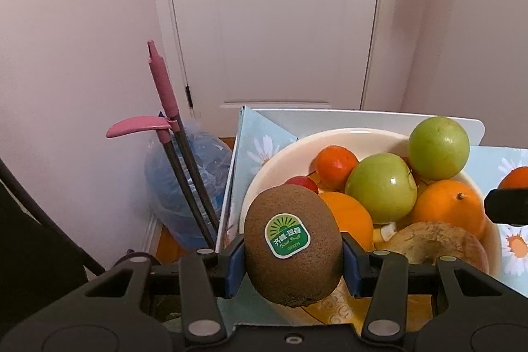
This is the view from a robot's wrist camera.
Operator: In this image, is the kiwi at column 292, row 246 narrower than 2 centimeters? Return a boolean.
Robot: False
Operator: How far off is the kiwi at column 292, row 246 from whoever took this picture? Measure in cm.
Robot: 12.6 centimeters
